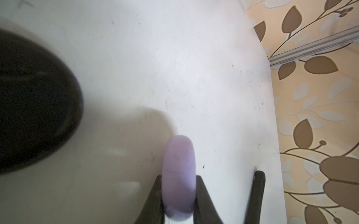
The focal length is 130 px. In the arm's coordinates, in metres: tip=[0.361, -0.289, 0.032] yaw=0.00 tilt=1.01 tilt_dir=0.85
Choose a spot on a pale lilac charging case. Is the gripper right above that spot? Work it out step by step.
Pale lilac charging case: at (179, 164)
Where the gripper would land: (165, 180)
Error right in the picture ≈ -0.021 m, ignoring height (the point only appears right of the landing spot because of the viewpoint)
Error up in the picture ≈ 0.017 m
Picture right, in the arm's axes = (cos(yaw), sin(yaw)) = (cos(0.00), sin(0.00)) = (1.000, 0.000)
Picture up, in the arm's axes = (-sin(yaw), cos(yaw)) = (0.000, 1.000)
Move = error right × picture right + error up × picture up = -0.021 × (1.000, 0.000) + 0.017 × (0.000, 1.000) = (-0.021, 0.017) m
Target = tip + move = (0.361, -0.289) + (-0.021, 0.017) = (0.340, -0.272) m
Length of the move = √((-0.021)² + 0.017²) = 0.027 m
Lined up (within 0.02 m)? 0.027 ≥ 0.02, so no
